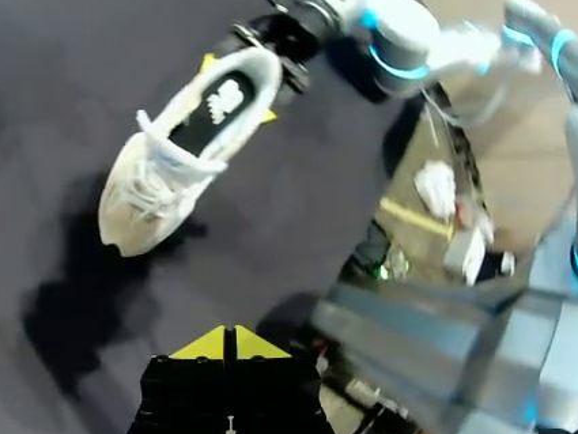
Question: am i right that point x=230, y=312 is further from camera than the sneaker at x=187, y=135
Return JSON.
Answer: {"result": true}

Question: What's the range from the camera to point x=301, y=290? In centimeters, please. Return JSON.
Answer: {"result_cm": 45.6}

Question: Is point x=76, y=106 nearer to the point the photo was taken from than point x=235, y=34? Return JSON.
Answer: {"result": true}

